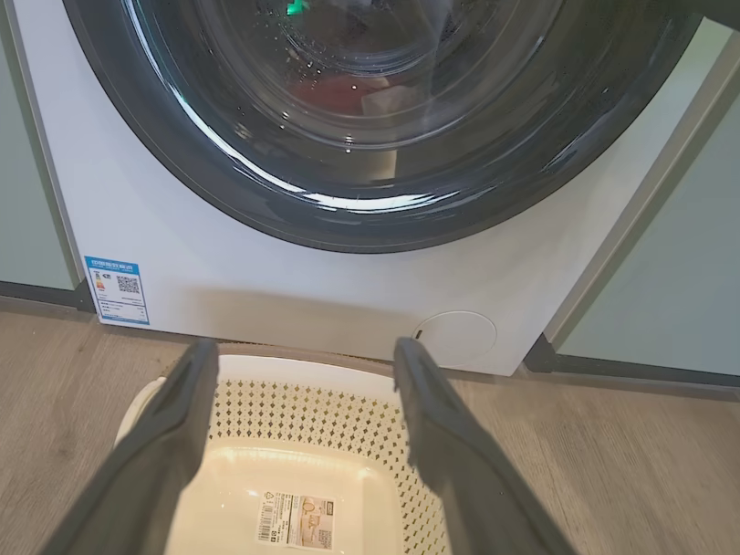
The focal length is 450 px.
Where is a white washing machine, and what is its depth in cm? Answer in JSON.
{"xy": [352, 155], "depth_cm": 43.9}
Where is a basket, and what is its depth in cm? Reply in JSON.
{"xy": [307, 550], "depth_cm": 47.5}
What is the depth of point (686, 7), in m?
0.31
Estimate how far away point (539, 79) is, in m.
0.38
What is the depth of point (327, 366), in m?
0.49
